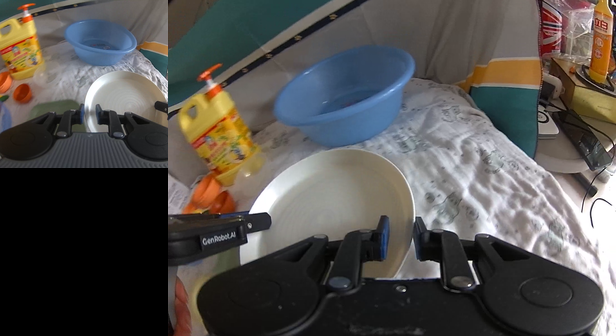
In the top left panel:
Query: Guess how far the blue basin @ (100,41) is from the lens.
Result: approx. 44.2 cm
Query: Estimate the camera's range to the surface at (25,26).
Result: approx. 20.2 cm
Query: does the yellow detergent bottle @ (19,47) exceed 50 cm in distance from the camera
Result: nope
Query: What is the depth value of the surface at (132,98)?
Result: approx. 17.6 cm
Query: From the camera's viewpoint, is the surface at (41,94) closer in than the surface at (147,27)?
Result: yep
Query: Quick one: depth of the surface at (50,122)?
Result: approx. 7.6 cm
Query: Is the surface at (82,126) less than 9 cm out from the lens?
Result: nope
